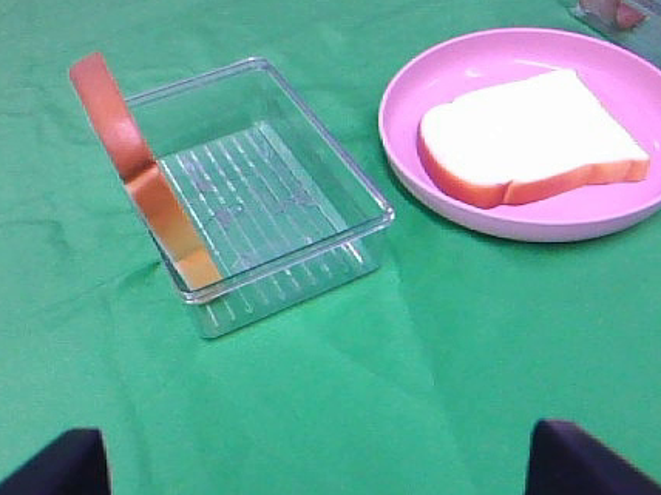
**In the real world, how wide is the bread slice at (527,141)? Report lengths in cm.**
13.2 cm

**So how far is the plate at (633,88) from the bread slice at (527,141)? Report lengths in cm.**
10.7 cm

